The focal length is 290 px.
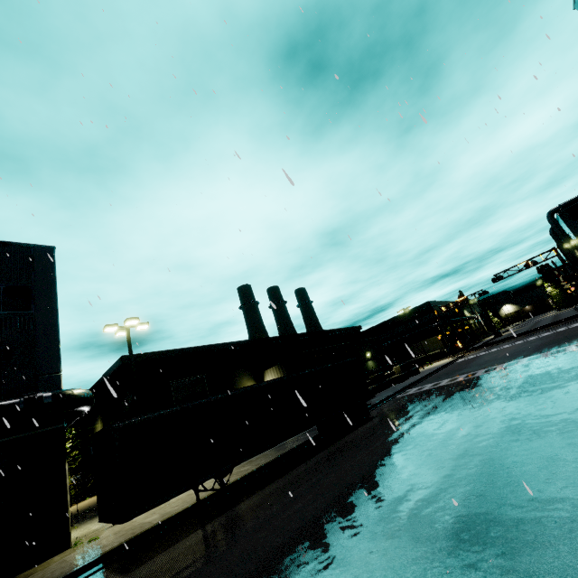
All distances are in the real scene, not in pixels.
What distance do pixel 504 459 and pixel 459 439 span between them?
2584mm

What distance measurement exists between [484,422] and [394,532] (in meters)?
6.72

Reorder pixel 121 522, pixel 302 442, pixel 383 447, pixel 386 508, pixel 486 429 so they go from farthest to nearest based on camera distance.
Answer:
pixel 302 442
pixel 383 447
pixel 486 429
pixel 121 522
pixel 386 508

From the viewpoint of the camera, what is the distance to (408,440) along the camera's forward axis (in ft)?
37.1

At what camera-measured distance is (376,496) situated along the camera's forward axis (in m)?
7.46

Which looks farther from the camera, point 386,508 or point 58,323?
point 58,323

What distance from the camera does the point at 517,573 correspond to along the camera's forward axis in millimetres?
3760

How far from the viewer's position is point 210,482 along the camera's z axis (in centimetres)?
1528

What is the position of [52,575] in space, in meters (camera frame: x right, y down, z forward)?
(-7.64, 9.28, 9.35)

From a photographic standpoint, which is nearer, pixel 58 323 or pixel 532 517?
pixel 532 517

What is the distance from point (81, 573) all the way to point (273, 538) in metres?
7.03

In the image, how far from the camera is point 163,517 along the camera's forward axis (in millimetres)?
11773

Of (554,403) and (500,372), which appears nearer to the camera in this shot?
(554,403)

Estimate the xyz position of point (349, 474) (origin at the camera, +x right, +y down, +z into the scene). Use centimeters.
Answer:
(206, 628, 978)

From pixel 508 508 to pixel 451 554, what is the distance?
60.5 inches

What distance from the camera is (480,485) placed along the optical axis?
6.20m

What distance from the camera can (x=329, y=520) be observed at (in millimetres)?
7043

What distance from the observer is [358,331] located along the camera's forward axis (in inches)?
2180

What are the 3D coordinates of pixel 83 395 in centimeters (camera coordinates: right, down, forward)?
(-996, 515, 1402)

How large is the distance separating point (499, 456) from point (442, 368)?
32.1m

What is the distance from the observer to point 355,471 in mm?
9859

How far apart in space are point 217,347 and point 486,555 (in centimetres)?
3030

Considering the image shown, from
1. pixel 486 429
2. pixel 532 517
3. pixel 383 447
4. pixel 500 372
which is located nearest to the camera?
pixel 532 517
